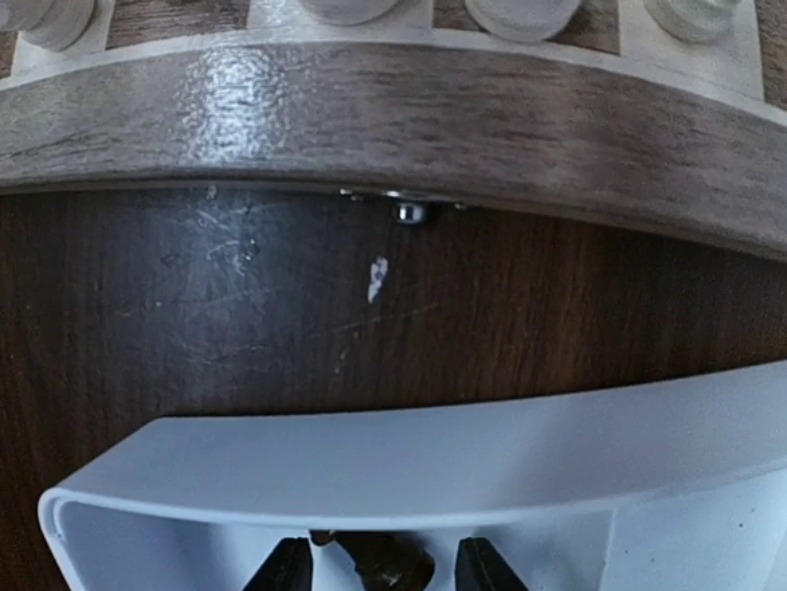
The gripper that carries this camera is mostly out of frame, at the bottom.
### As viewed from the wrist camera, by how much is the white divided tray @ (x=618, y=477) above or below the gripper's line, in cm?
up 4.2

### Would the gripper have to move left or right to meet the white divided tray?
right

